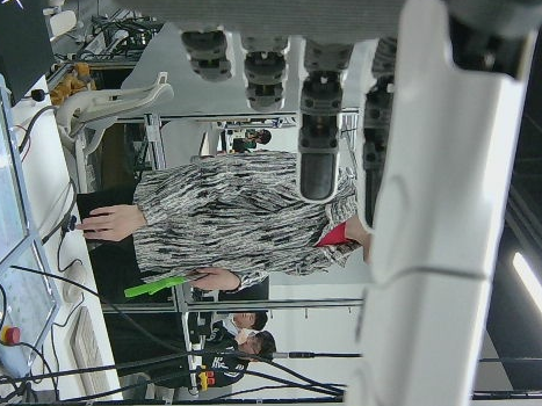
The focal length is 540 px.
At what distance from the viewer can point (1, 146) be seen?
2.794 ft

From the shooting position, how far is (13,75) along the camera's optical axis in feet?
3.334

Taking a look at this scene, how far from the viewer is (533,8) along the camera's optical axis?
67 millimetres

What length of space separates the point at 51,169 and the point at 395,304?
1.291 metres

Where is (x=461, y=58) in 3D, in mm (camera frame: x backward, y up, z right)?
(-74, 20, 26)

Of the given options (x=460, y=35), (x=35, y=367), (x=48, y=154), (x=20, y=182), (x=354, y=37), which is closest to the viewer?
(x=460, y=35)

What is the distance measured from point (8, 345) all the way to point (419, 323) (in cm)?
104.0

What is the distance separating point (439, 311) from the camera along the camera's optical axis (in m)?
0.084

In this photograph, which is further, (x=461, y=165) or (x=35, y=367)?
(x=35, y=367)

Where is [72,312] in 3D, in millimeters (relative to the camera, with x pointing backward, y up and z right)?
(-1371, -277, -502)

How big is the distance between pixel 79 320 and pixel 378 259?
1.448 meters

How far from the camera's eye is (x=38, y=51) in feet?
3.679

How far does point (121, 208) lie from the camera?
4.894 ft

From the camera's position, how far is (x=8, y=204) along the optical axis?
87.5cm

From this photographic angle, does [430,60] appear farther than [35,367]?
No

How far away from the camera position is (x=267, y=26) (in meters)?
0.092

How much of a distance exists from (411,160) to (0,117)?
2.948 ft

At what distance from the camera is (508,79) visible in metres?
0.074

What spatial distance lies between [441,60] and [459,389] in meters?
0.052

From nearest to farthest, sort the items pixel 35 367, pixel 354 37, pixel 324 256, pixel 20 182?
pixel 354 37
pixel 20 182
pixel 35 367
pixel 324 256

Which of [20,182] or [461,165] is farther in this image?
[20,182]

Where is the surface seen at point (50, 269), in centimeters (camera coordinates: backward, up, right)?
(-124.8, -15.4, -51.0)

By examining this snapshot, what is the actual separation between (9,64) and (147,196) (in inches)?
25.13
